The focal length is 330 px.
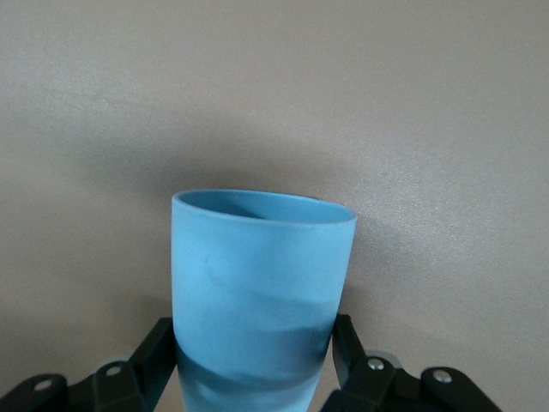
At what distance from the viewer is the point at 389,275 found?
0.584ft

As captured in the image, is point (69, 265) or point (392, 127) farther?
point (69, 265)

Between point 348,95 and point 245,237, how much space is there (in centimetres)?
10.4

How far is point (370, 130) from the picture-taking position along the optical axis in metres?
0.17

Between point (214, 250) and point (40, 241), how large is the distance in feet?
0.46

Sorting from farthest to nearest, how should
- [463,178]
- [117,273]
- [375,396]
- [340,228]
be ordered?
[117,273], [463,178], [340,228], [375,396]

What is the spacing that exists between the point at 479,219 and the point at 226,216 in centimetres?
13.6

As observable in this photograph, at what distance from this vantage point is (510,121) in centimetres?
16.8

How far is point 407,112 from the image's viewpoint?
0.568 feet

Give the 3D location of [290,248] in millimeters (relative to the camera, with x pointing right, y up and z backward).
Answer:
(5, -14, -117)

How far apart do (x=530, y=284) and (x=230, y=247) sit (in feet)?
0.53

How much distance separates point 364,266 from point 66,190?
17.6cm

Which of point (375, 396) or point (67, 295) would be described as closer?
point (375, 396)

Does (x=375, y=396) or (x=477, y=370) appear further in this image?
(x=477, y=370)

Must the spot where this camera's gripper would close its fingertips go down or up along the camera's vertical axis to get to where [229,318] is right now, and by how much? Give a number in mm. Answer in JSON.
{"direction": "up", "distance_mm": 18}

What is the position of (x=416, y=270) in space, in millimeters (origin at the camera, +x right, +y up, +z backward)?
(75, -34, -177)

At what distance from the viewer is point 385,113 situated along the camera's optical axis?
0.17 meters

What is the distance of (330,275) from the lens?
0.429 ft

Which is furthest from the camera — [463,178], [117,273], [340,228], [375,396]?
[117,273]

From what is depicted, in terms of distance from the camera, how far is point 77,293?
0.20 metres

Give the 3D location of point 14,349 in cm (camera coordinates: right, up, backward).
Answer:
(-16.0, -8.7, -20.1)

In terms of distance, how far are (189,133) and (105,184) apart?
0.189 ft

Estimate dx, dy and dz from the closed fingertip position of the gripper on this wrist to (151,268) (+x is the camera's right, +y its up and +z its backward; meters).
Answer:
(-0.061, 0.025, -0.026)

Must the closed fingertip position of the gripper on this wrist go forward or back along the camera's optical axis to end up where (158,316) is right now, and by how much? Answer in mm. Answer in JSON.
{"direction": "forward", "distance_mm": 28}

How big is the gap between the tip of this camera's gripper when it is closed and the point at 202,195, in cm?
7.1

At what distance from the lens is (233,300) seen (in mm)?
122

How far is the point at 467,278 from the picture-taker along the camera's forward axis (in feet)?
0.57
